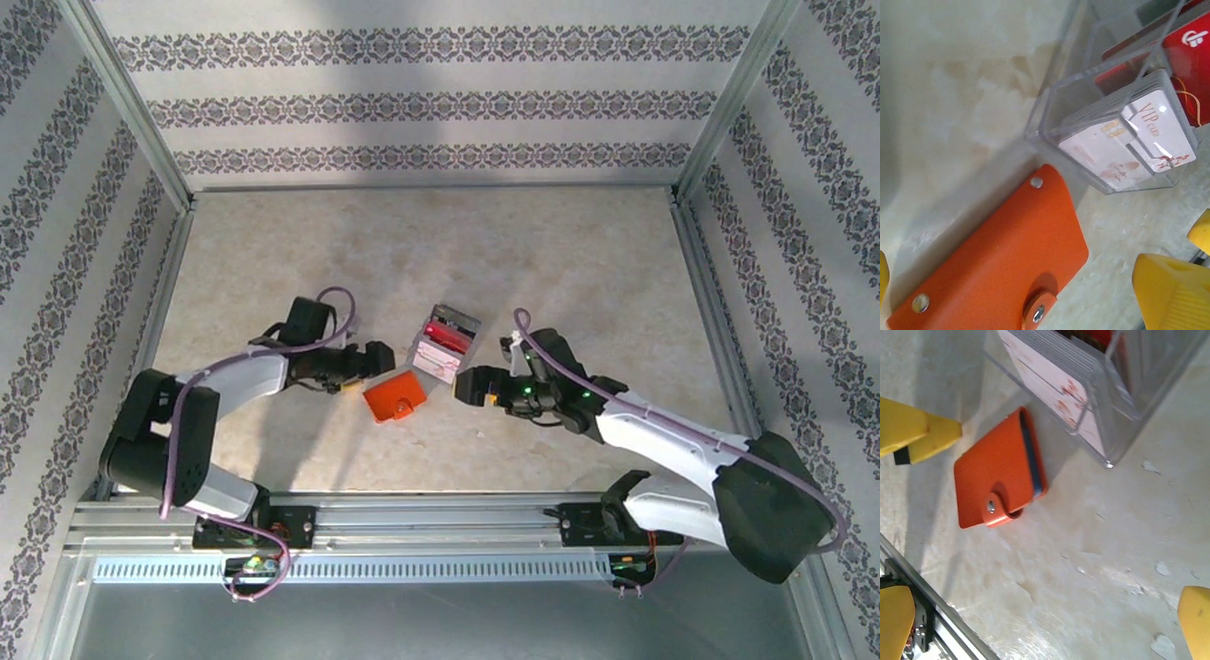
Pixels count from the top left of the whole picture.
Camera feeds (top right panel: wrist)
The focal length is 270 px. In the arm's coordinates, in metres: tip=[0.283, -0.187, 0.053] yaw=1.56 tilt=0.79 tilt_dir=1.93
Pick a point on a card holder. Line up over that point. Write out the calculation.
Card holder: at (999, 268)
Where the gripper would land: (950, 230)
Offset right in the image: about 0.015 m
Offset up in the image: about -0.018 m
Image right, in the arm's axes = (cos(yaw), sin(yaw)) = (cos(1.56), sin(1.56)) = (0.011, 1.000)
Image up, in the arm's axes = (-sin(yaw), cos(yaw)) = (-1.000, 0.011)
Move = offset right * image right + offset up * image up = 0.015 * (0.011, 1.000) + (-0.018) * (-1.000, 0.011) = (0.018, 0.015) m
Goal = tip + move = (0.283, -0.187) + (0.018, 0.015) = (0.301, -0.172) m
Length of the move = sqrt(0.018^2 + 0.015^2) = 0.023 m
Lined up before the move (within 0.02 m)? 0.023 >= 0.02, so no
